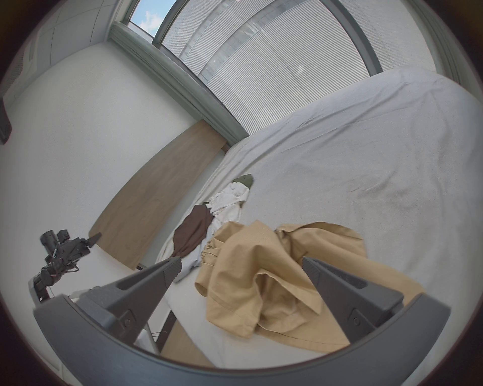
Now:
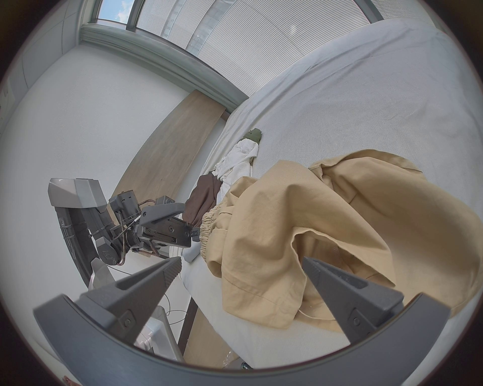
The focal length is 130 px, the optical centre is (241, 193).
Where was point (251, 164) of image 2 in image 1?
[241, 206]
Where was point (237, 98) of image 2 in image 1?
[238, 134]
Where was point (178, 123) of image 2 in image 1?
[182, 149]
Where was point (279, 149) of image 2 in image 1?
[264, 200]
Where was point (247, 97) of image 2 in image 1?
[247, 135]
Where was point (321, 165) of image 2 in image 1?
[282, 230]
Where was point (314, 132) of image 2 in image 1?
[293, 192]
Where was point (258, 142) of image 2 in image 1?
[249, 187]
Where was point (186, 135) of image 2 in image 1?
[186, 161]
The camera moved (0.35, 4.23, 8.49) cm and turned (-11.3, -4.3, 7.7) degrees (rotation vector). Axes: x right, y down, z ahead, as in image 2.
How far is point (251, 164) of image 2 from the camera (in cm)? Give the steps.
Same point in image 1: (241, 206)
Lens distortion: small
Without the rotation = (241, 206) rotated by (11.3, 4.3, -7.7) degrees = (251, 180)
Shift in y = 180 - 164 = 16 px
Pixels from centre = 180 - 193 = -13 px
Depth = (focal length * move down - pixels from centre * move ahead) / shift = (130 * 4.23 - (-13) * 8.49) / 16 = (549.9 - (-110.37)) / 16 = 660.27 / 16 = 41.3 cm
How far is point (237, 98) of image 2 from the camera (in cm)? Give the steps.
Same point in image 1: (238, 134)
Lens distortion: too large to triangulate
Depth ≈ 109.9 cm
